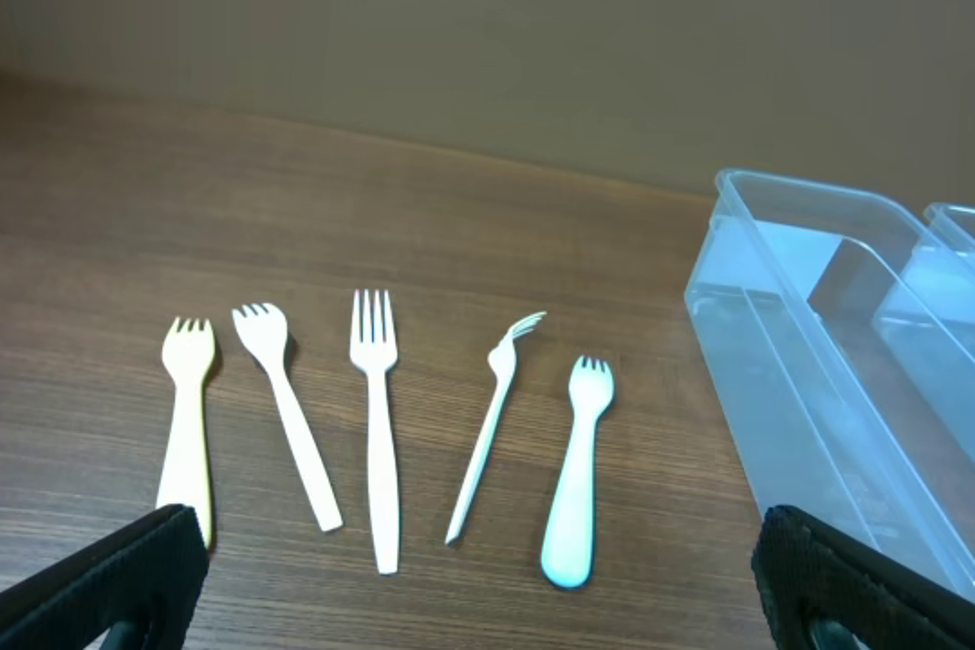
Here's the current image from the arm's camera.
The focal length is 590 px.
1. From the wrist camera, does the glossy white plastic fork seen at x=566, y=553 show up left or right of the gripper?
right
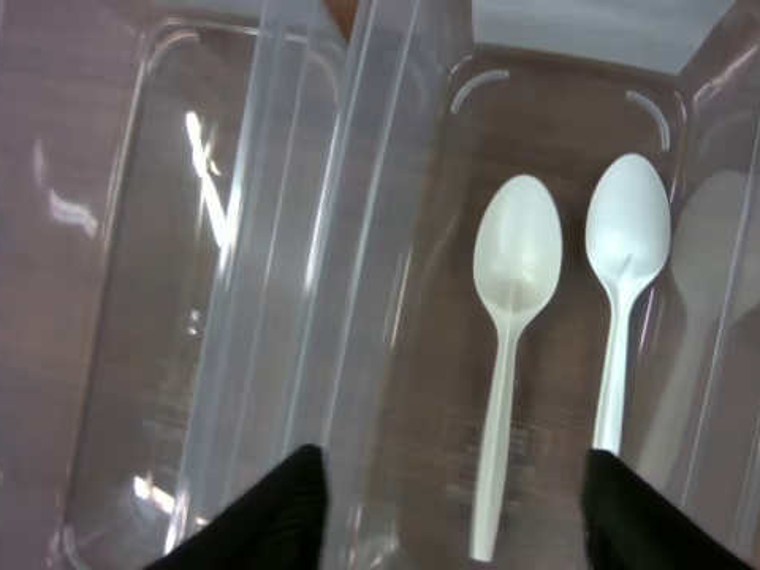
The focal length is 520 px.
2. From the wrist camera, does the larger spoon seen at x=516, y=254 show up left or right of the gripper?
right
